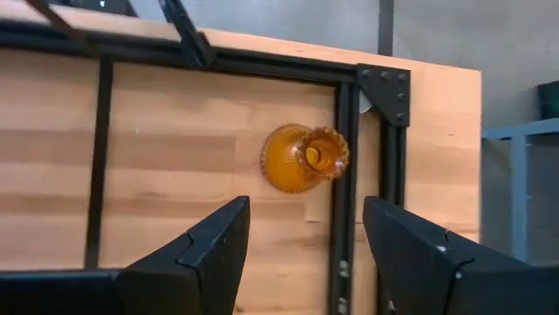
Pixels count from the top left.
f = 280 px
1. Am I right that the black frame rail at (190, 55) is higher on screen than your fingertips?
Yes.
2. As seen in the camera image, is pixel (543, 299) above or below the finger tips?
Pixel (543, 299) appears below the finger tips in the camera image.
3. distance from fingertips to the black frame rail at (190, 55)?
Estimated at 19.9 cm.
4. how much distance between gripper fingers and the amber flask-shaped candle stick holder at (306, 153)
Something like 10.5 cm.
